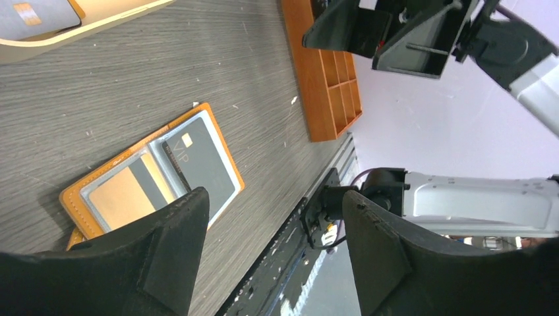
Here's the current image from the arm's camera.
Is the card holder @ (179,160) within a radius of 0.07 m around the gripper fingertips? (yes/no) No.
